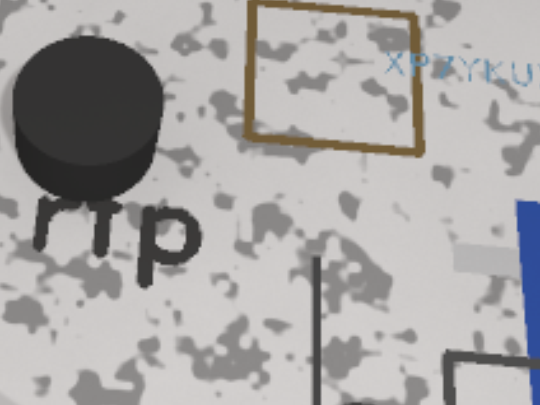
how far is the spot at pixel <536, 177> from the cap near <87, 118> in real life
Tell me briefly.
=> It comes to 9.4 cm.
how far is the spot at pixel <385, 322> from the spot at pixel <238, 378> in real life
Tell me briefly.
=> It comes to 3.1 cm.
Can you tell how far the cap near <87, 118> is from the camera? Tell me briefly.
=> Somewhere near 17.9 cm.
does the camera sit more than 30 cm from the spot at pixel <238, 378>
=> No
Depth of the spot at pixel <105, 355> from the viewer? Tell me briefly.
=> Looks like 17.4 cm.
